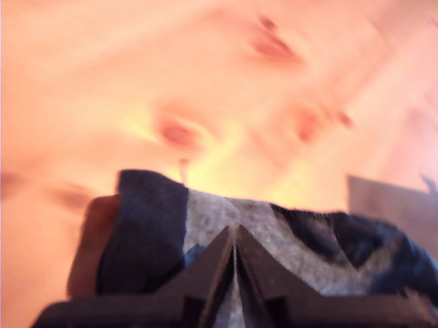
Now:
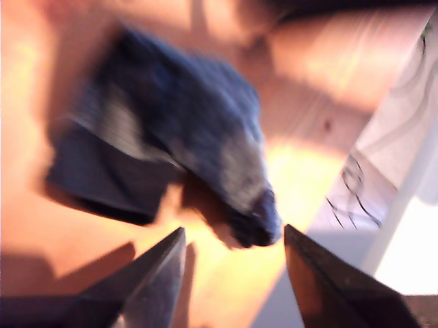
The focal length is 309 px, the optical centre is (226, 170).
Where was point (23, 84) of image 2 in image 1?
[296, 190]
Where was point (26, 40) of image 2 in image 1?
[293, 156]
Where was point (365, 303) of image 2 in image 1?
on the gripper
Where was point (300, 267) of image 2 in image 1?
on the gripper
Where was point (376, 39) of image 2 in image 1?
out of view
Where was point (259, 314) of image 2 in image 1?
out of view
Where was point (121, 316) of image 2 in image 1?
on the gripper
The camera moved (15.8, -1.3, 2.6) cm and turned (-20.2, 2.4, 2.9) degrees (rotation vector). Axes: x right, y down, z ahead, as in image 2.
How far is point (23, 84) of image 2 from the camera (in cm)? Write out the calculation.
Match in image 1: (296, 190)
Lens distortion: small
Corrected for the turn = (296, 190) rotated by (20.2, -2.4, -2.9) degrees = (283, 75)
Disparity in x = 283 - 23 = 260 px
Pixels from centre = 283 - 226 = 57 px
Depth = (focal length * move right - pixels from centre * move ahead) / disparity = (309 * 15.8 - 57 * 2.6) / 260 = (4882.2 - 148.2) / 260 = 4734 / 260 = 18.2 cm
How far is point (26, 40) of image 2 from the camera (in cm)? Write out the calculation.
Match in image 1: (293, 156)
Lens distortion: small
Corrected for the turn = (293, 156) rotated by (20.2, -2.4, -2.9) degrees = (281, 37)
Disparity in x = 281 - 26 = 255 px
Pixels from centre = 281 - 226 = 55 px
Depth = (focal length * move right - pixels from centre * move ahead) / disparity = (309 * 15.8 - 55 * 2.6) / 255 = (4882.2 - 143) / 255 = 4739.2 / 255 = 18.6 cm
